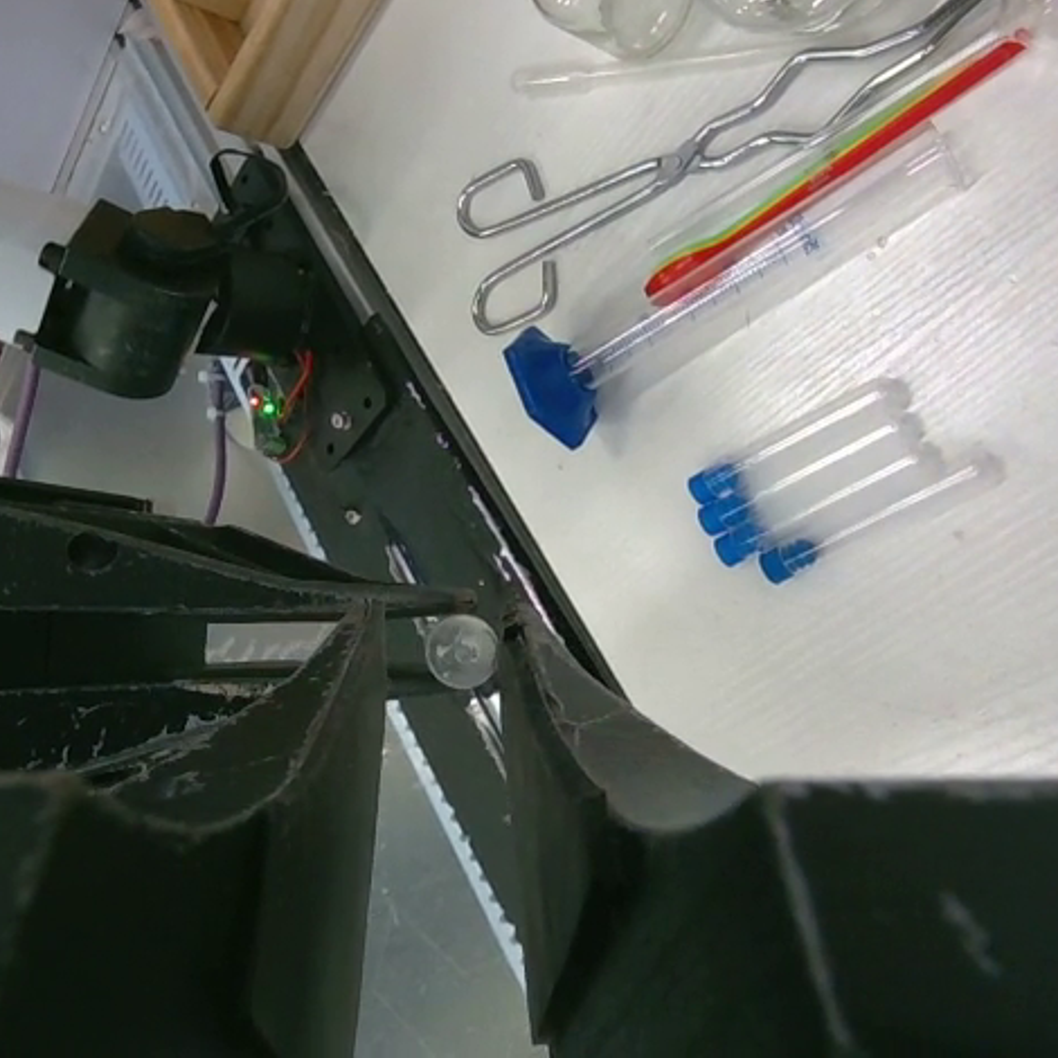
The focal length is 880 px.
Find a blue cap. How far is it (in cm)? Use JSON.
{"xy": [559, 404], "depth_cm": 35.9}
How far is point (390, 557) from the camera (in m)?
0.479
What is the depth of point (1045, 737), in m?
0.282
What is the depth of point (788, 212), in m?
0.323
